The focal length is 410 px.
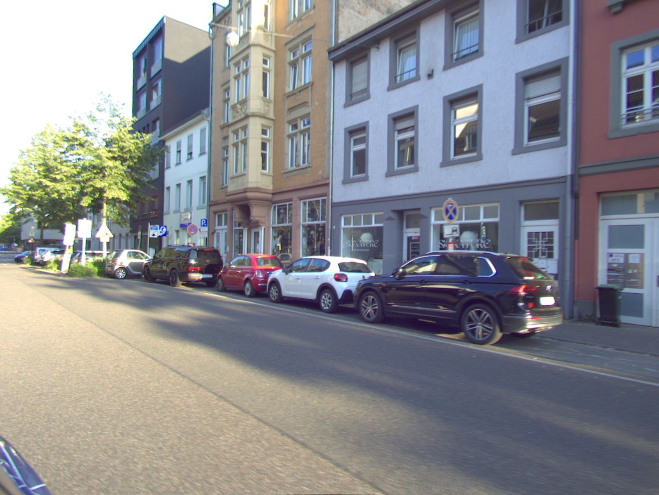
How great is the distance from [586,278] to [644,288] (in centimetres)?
113

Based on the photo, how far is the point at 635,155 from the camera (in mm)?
9357

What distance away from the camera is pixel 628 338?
8.67m

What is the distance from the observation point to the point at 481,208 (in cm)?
1228

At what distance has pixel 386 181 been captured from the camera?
15.0 meters

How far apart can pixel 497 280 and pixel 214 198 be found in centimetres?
2136

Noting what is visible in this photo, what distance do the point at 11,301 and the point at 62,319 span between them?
4424 mm

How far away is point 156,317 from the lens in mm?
9701

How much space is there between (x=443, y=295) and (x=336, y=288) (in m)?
3.38

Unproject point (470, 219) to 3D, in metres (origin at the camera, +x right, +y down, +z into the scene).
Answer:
(4.32, -0.83, 12.59)

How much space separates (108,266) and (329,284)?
16.4 metres

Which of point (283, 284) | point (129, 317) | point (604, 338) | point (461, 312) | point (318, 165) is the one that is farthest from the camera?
point (318, 165)

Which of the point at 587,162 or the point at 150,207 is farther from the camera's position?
the point at 150,207

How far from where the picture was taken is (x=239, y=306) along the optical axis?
11973 mm

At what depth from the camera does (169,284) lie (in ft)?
55.9

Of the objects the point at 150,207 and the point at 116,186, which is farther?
the point at 150,207

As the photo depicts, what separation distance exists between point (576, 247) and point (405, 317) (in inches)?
200

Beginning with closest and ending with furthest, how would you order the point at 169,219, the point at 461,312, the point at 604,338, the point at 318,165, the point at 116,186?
the point at 461,312 < the point at 604,338 < the point at 318,165 < the point at 116,186 < the point at 169,219

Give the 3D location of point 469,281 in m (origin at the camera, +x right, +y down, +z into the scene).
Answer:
(2.56, 0.61, 7.52)

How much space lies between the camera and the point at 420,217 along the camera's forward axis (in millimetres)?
14001

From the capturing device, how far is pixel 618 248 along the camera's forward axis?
32.3ft

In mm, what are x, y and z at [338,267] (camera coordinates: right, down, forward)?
(242, 528, 10989)

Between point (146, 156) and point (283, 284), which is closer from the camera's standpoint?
point (283, 284)
